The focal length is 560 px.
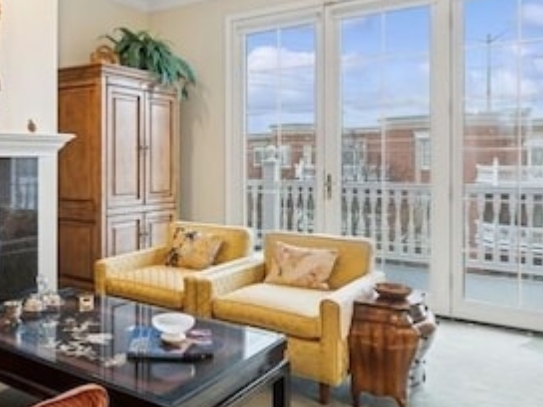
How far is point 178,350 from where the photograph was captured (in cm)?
230

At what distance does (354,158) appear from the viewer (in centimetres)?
500

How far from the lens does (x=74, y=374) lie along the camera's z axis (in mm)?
2081

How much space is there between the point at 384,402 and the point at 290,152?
264 cm

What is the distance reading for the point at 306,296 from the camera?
3.42 meters

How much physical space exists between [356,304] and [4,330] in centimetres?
175

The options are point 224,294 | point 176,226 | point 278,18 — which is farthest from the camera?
point 278,18

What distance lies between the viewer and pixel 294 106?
17.2ft

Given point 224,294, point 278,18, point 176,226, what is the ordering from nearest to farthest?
point 224,294 < point 176,226 < point 278,18

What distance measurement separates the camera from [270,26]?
17.4 ft

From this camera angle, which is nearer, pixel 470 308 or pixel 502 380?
pixel 502 380

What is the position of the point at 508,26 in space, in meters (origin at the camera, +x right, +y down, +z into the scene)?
(1.70, -1.32, 4.46)

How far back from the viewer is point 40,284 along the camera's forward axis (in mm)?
3079

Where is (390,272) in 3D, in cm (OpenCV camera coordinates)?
(94, 55, 503)

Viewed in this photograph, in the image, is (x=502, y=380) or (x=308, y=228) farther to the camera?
(x=308, y=228)

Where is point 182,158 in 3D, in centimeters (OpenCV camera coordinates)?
(-95, -48, 581)

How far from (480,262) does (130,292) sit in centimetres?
266

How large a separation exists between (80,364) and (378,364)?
1513 millimetres

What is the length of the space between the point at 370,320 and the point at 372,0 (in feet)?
9.60

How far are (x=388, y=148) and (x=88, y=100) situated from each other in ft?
8.20

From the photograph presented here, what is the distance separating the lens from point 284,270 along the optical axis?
3.72 m

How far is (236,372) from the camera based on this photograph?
7.27 feet

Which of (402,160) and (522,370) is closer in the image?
(522,370)
